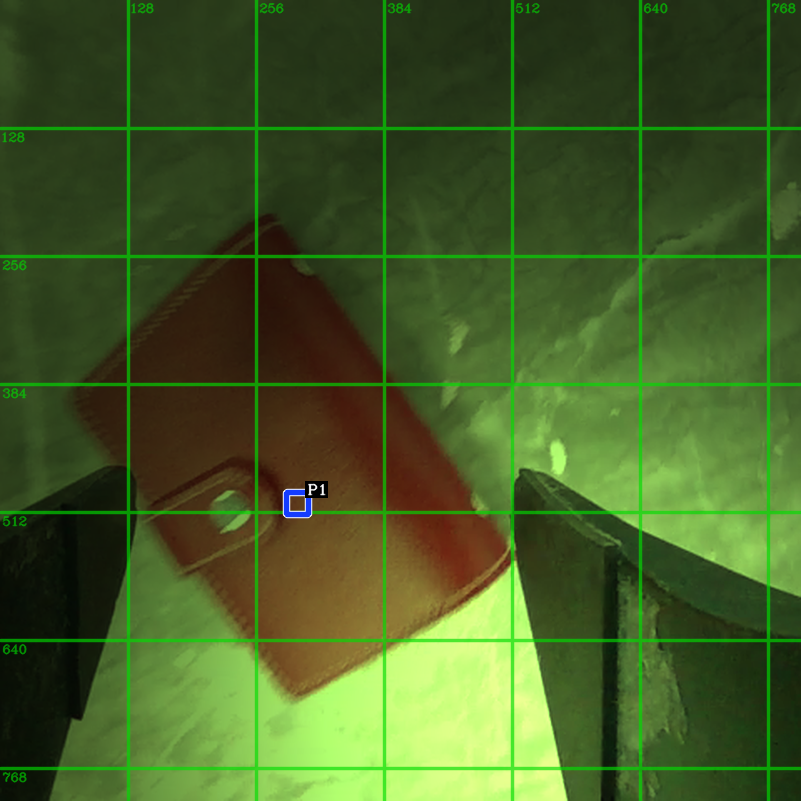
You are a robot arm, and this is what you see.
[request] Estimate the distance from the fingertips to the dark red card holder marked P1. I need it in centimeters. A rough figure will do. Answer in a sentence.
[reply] Right now, the dark red card holder marked P1 is 3 cm from the gripper tips.
